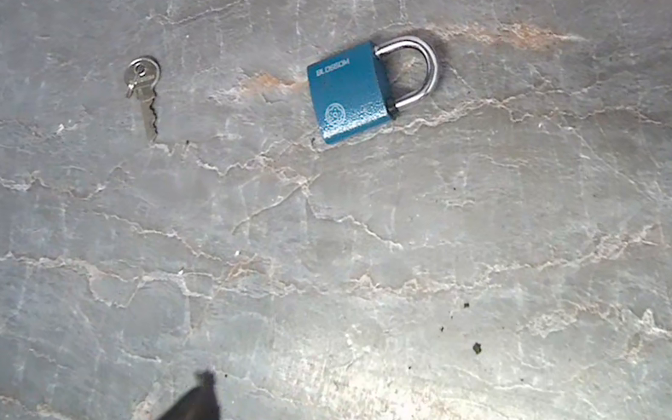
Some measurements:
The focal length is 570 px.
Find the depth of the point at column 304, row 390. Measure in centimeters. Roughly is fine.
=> 30 centimeters
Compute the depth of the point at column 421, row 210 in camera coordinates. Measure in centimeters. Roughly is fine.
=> 27 centimeters
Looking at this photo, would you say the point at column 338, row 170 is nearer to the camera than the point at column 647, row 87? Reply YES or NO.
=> NO
